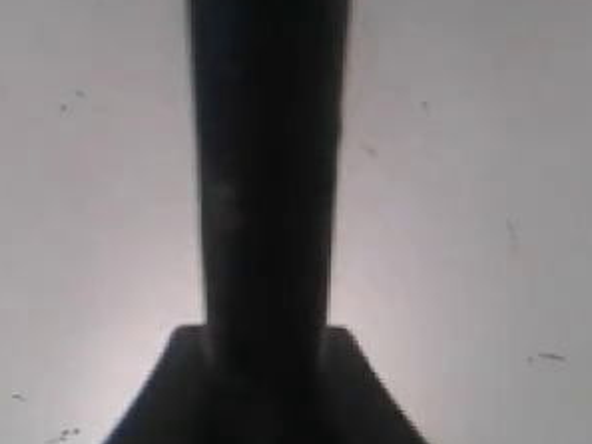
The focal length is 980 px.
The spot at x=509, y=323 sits 159 millimeters from the camera.
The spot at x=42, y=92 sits 144 millimeters from the camera.
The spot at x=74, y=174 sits 157 millimeters from the camera.
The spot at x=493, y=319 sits 159 millimeters from the camera.
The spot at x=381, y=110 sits 131 millimeters from the camera.
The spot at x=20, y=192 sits 163 millimeters from the camera.
